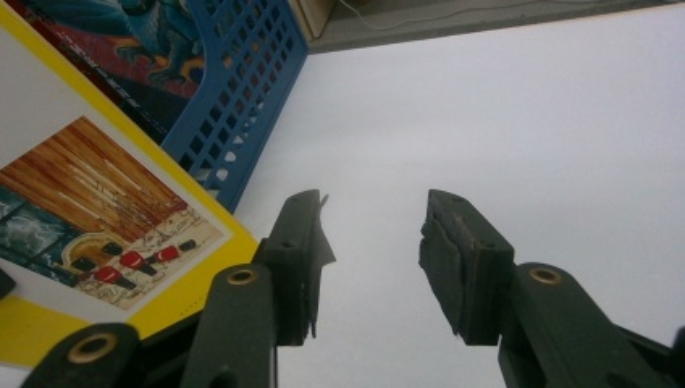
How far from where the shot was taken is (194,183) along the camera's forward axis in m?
0.213

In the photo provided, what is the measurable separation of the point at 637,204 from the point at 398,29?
1.565 m

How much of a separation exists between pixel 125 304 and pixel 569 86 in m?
0.357

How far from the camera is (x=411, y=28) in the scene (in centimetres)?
155.9

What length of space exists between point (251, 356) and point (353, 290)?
0.624 ft

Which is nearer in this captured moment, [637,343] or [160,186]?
[637,343]

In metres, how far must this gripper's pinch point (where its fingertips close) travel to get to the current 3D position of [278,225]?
0.038

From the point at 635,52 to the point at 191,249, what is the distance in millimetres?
367

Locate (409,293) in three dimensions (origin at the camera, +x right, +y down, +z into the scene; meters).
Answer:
(0.043, 0.063, 0.223)

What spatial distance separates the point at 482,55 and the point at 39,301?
1.235ft

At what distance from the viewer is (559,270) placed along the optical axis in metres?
0.071

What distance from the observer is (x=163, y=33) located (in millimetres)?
298

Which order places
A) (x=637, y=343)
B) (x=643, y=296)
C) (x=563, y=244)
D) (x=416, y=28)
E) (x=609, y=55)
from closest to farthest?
(x=637, y=343), (x=643, y=296), (x=563, y=244), (x=609, y=55), (x=416, y=28)

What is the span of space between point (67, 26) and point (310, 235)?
10.80 inches

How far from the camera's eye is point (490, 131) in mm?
275

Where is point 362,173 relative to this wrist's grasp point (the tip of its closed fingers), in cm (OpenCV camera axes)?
(0.8, -2.3, 17.7)

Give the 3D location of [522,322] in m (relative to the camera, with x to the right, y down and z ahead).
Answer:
(0.033, 0.023, 0.064)

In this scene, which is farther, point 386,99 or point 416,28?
point 416,28

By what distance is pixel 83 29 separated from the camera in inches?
9.83

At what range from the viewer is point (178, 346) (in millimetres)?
64

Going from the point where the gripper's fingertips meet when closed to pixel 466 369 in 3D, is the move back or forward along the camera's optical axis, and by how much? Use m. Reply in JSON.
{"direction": "forward", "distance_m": 0.078}

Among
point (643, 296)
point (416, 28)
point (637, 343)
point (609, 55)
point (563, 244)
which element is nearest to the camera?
point (637, 343)

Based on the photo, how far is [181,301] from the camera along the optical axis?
0.790ft

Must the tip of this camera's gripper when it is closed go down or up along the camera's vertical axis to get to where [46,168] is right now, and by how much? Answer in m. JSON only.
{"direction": "up", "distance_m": 0.019}

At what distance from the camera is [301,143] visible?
0.334m

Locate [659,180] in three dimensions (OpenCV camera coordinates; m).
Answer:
(0.196, -0.009, 0.215)

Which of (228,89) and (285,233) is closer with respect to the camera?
(285,233)
